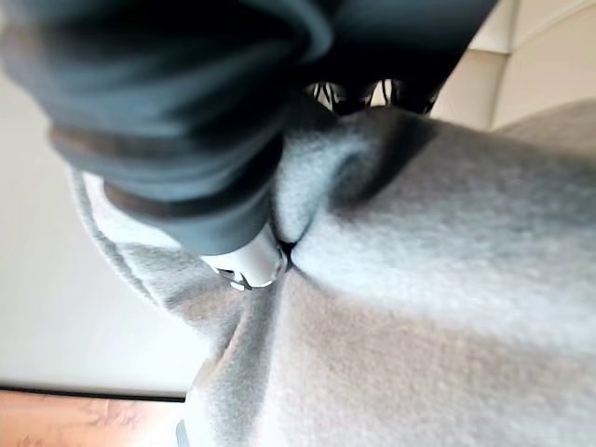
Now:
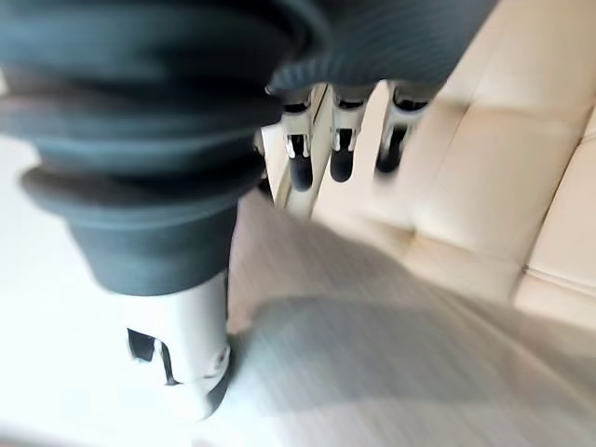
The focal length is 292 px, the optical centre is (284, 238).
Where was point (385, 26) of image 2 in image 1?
on the gripper
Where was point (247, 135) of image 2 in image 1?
on the gripper
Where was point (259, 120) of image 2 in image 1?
on the gripper
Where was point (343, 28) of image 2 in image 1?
on the gripper
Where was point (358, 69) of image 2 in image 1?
on the gripper
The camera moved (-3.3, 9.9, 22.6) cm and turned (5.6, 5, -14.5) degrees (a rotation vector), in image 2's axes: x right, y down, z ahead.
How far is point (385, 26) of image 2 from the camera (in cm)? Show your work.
Same point in image 1: it moves with the camera, so can't triangulate
Estimated depth ≈ 6.5 cm
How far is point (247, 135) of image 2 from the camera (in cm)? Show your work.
Same point in image 1: it moves with the camera, so can't triangulate
Estimated depth ≈ 6.3 cm
